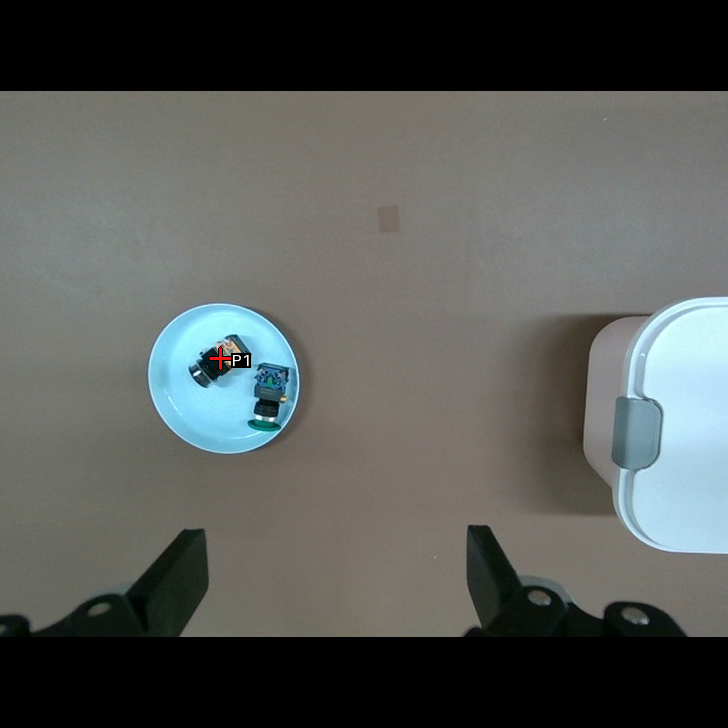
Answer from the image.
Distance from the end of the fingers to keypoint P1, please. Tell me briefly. That's about 39.6 cm.
